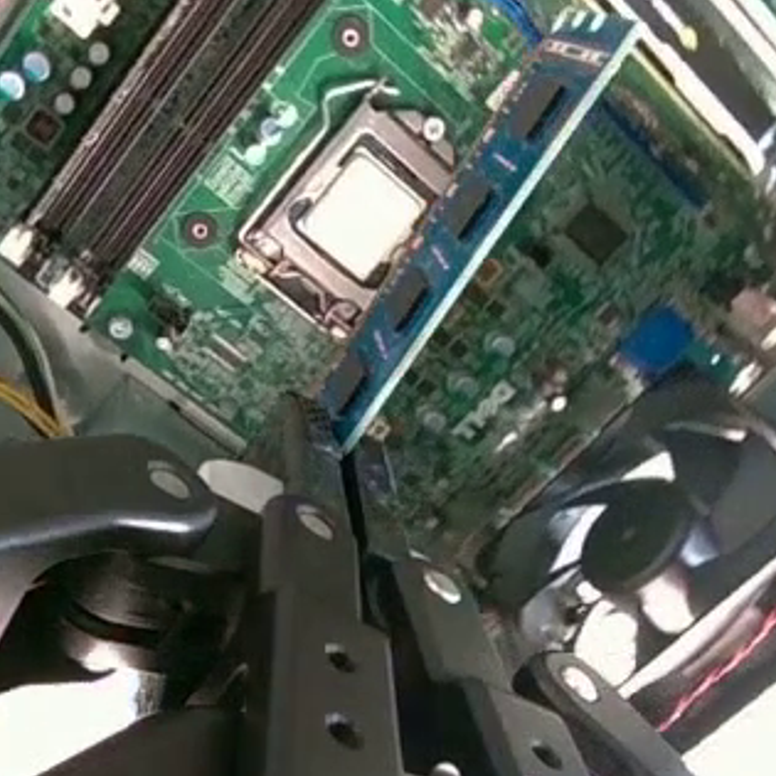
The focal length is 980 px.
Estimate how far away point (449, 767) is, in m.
0.100
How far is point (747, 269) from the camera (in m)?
0.333
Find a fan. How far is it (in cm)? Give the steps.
Pixel: (676, 508)
Edge pixels: (527, 649), (764, 422)
Size in pixels = sqrt((764 - 527)^2 + (649 - 422)^2) = 328 px
Real size: about 9.1 cm
Distance = focal length * real size / size in pixels = 980 * 9.1 / 328 = 27.2 cm
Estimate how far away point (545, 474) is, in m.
0.373
